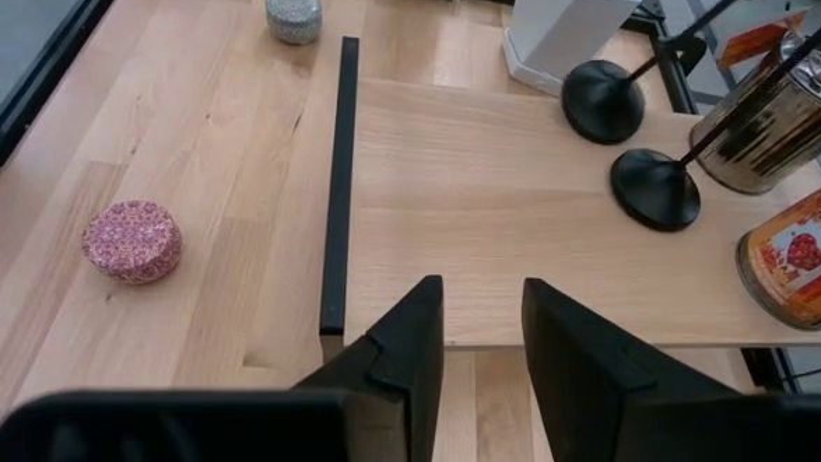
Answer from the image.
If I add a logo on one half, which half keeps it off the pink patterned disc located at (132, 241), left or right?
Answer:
Right
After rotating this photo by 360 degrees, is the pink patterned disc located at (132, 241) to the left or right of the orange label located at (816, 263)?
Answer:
Left
